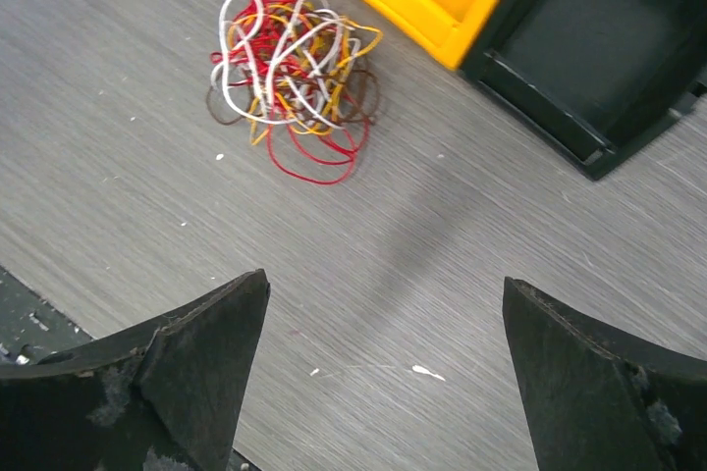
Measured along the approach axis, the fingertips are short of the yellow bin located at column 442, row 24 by eight inches.
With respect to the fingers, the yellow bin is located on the right.
